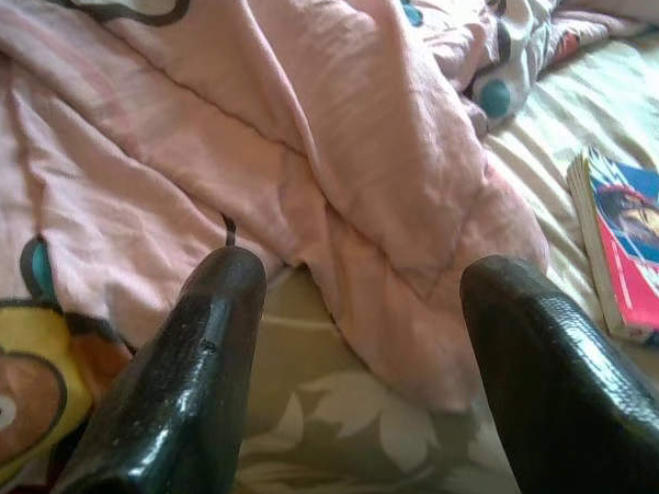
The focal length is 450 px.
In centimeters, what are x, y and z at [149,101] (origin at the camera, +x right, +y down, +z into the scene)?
(-9.9, -8.0, 24.3)

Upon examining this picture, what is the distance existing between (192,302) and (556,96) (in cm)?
42.5

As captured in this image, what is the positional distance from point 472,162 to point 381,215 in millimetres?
51

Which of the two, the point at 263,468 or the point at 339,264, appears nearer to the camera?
the point at 339,264

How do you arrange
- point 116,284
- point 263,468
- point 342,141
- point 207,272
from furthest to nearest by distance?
point 263,468, point 342,141, point 116,284, point 207,272

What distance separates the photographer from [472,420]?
0.24 m

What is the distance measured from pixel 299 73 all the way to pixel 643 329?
236mm

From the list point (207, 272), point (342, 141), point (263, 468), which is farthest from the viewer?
point (263, 468)

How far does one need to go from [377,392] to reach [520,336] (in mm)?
174

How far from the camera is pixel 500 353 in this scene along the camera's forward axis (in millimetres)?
82

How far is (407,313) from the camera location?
21.8 centimetres

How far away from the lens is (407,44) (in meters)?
0.23

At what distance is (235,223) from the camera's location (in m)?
0.23

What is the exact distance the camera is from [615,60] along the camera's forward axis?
1.504ft

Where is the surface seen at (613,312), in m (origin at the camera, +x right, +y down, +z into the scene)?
(0.161, 0.037, 0.248)

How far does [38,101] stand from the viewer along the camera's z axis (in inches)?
8.86

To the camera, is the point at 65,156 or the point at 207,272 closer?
the point at 207,272

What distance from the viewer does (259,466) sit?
10.64 inches

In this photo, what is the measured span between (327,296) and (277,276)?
0.03 metres

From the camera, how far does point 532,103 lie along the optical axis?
1.265 feet

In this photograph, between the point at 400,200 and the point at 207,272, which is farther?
the point at 400,200

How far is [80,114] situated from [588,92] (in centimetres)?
42.1

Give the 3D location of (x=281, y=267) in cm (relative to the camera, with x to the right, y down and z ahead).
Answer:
(-2.6, 1.1, 23.7)
